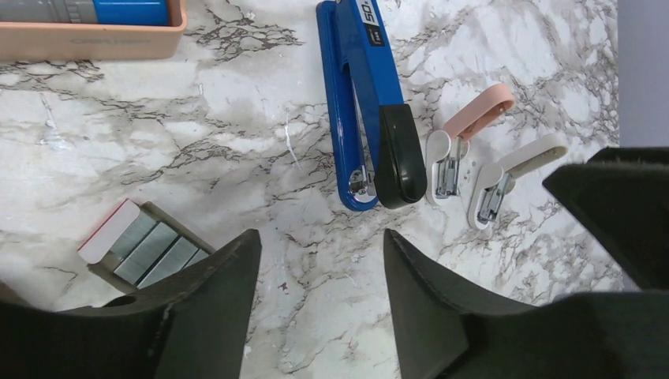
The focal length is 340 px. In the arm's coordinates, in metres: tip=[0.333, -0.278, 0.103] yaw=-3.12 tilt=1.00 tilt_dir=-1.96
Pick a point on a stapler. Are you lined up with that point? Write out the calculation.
Stapler: pixel (361, 103)
Going straight down, the gripper lands at: (253, 224)
Gap right in the image ≈ 0.059 m
Gap up in the image ≈ 0.078 m
Image right, in the arm's axes = (cos(yaw), sin(yaw)) = (cos(-3.12), sin(-3.12)) = (-1.000, -0.022)
Image up, in the arm's axes = (-sin(yaw), cos(yaw)) = (0.022, -1.000)
Move = gap right × image right + gap up × image up = 0.059 × (-1.000, -0.022) + 0.078 × (0.022, -1.000) = (-0.057, -0.079) m
New position = tip + move = (0.333, -0.278) + (-0.057, -0.079) = (0.276, -0.357) m
Length of the move = √((-0.057)² + (-0.079)²) = 0.097 m
Lined up (within 0.02 m)? 0.097 ≥ 0.02, so no
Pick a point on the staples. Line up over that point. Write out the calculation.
Staples: pixel (150, 249)
Going straight down, the gripper lands at: (253, 224)
Gap right in the image ≈ -0.060 m
Gap up in the image ≈ -0.011 m
Image right, in the arm's axes = (cos(yaw), sin(yaw)) = (cos(-3.12), sin(-3.12)) = (-1.000, -0.022)
Image up, in the arm's axes = (-sin(yaw), cos(yaw)) = (0.022, -1.000)
Move = gap right × image right + gap up × image up = -0.060 × (-1.000, -0.022) + (-0.011) × (0.022, -1.000) = (0.060, 0.012) m
New position = tip + move = (0.333, -0.278) + (0.060, 0.012) = (0.393, -0.266) m
Length of the move = √(0.060² + 0.012²) = 0.061 m
Lined up before the move (within 0.02 m)? 0.061 ≥ 0.02, so no
